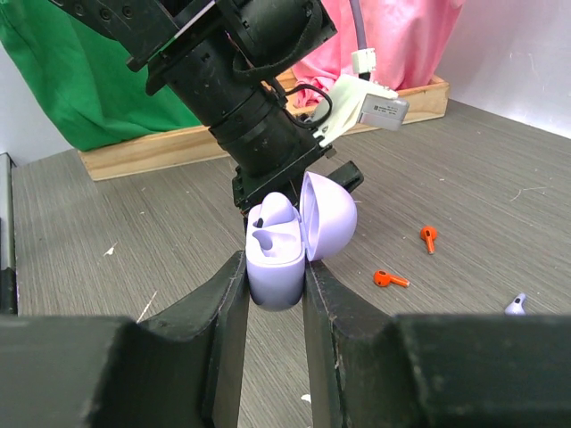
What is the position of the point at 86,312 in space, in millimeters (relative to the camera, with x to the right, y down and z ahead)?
(-190, 93, 340)

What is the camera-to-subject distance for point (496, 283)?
32.0 centimetres

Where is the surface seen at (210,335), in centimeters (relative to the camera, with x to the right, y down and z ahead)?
(-1.4, 2.3, 6.8)

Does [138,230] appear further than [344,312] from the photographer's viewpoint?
Yes

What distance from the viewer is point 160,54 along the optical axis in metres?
0.235

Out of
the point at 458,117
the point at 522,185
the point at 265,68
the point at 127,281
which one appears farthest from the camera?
the point at 458,117

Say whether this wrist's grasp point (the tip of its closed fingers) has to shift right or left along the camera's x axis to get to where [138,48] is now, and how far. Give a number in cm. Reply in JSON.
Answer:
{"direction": "left", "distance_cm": 8.3}

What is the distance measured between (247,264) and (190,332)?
0.055 metres

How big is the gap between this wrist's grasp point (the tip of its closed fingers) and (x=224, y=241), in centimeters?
25.6

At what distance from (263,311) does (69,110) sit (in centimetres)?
35.3

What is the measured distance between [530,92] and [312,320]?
2.031 ft

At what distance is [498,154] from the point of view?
1.563ft

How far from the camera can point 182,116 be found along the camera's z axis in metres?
0.599

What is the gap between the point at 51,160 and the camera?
0.593 meters

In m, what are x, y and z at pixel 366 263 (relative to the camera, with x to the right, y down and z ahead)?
(0.086, 0.046, 0.353)

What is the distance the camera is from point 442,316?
0.034 metres

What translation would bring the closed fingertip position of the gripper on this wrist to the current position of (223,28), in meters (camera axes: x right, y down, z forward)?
(-0.035, -0.141, 0.077)

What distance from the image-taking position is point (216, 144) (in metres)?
0.526

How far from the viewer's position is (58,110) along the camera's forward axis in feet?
1.422

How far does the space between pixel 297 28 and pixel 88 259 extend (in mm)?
336

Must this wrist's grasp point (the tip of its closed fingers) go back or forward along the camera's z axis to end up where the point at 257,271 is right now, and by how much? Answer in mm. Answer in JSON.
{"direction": "back", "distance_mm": 35}

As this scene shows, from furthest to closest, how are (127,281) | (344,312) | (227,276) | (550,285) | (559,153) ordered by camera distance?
(559,153) > (127,281) > (550,285) > (227,276) > (344,312)

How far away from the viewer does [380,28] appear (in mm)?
496

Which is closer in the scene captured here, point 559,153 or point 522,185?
point 522,185

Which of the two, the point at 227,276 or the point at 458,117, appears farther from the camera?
the point at 458,117

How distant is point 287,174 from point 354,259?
5.36 inches

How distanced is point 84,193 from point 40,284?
169mm
